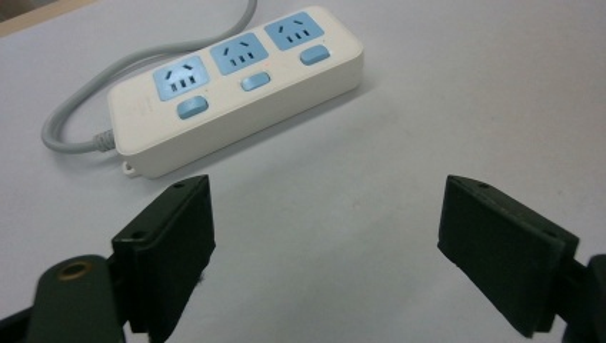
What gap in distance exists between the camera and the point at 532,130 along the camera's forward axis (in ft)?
0.638

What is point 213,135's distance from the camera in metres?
0.193

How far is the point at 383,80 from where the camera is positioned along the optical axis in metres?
0.225

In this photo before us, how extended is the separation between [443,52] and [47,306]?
26.5 cm

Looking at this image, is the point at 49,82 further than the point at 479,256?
Yes

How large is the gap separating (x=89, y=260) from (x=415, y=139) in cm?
18.1

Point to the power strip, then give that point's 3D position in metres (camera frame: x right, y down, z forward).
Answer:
(236, 89), at (-0.042, -0.052, 0.194)

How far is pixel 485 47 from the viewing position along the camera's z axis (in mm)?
237

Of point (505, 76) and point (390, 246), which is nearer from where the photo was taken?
point (390, 246)

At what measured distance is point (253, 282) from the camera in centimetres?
16.4

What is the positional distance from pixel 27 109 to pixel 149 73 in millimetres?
130

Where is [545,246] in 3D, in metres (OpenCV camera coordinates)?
(0.051, 0.016, 0.064)

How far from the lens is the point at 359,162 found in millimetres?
194

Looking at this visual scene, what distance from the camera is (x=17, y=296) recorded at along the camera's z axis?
17.1 cm

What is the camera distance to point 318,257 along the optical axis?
16.7 cm

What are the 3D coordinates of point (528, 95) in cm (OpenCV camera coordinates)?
(15.3, -5.2, 21.0)

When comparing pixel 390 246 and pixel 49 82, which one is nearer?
pixel 390 246

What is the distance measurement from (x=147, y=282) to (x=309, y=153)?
14.5 cm
